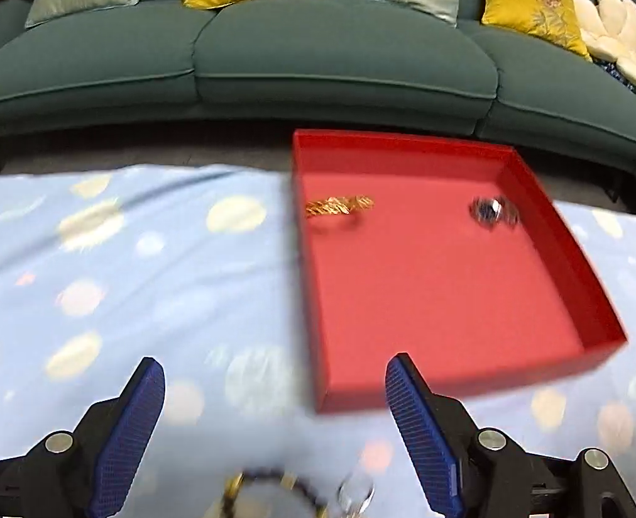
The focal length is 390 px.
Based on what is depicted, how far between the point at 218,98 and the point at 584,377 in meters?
0.84

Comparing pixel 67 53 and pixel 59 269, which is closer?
pixel 59 269

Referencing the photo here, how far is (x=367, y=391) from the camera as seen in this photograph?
0.20 meters

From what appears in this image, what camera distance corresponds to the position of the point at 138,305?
258 millimetres

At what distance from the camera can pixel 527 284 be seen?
315 mm

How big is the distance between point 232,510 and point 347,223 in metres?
0.24

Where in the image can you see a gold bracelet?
(338,209)

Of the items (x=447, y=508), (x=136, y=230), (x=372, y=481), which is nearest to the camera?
(x=447, y=508)

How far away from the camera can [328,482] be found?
0.20 m

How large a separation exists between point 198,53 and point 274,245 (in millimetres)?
641

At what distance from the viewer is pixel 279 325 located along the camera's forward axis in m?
0.27

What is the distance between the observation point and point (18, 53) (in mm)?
683

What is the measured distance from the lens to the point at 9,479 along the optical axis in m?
0.05

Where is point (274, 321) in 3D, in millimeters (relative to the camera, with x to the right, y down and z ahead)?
(-30, 44, 267)

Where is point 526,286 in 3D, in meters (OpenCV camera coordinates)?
(0.188, 0.024, 0.313)

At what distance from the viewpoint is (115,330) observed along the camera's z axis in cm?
24.0

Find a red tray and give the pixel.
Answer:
[457, 365]

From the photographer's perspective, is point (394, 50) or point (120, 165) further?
point (120, 165)

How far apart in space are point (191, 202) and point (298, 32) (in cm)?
62.4

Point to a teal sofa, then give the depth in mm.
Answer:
(275, 43), 741 mm
